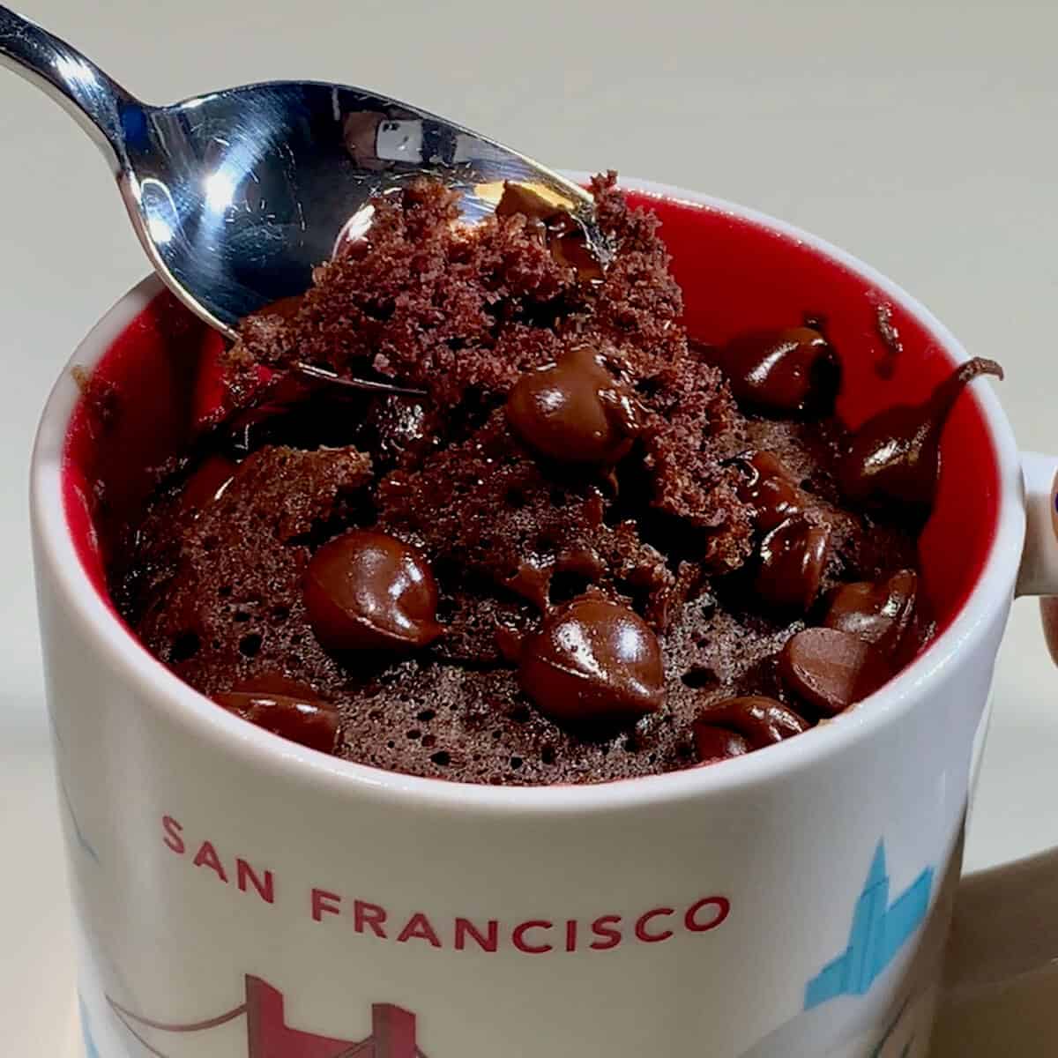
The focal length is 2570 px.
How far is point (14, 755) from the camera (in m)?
0.318
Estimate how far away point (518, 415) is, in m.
0.235
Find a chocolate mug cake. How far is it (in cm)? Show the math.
Location: (534, 511)
Opposite edges: (147, 504), (921, 524)
Apparent span = sqrt((921 - 147)**2 + (524 - 504)**2) = 774 px
Actual span ~ 7.3 cm
Distance = focal length * actual span / apparent span = 2570 * 7.3 / 774 = 24.2 cm
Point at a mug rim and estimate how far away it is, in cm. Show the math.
Location: (534, 794)
Opposite edges: (60, 602), (1009, 594)
Apparent span = sqrt((1009 - 60)**2 + (602 - 594)**2) = 949 px
Actual span ~ 8.0 cm
Distance = focal length * actual span / apparent span = 2570 * 8.0 / 949 = 21.7 cm
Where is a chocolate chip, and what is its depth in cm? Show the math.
Location: (905, 445)
Opposite edges: (857, 501), (982, 359)
Apparent span = sqrt((982 - 857)**2 + (501 - 359)**2) = 189 px
Actual span ~ 1.9 cm
Distance = focal length * actual span / apparent span = 2570 * 1.9 / 189 = 25.8 cm
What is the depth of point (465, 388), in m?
0.241
